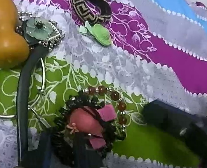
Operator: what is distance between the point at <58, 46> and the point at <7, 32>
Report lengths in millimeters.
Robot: 47 mm.
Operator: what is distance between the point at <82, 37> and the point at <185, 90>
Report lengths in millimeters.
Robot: 168 mm.
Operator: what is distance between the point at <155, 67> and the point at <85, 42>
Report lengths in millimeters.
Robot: 90 mm.
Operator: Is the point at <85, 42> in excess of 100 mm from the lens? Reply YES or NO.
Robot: YES.
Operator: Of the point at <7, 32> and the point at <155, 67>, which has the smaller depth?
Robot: The point at <7, 32>.
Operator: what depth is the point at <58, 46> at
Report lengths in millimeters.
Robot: 146 mm.
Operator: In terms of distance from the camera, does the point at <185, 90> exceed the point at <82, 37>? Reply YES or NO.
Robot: YES.
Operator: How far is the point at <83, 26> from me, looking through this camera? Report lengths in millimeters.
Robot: 176 mm.
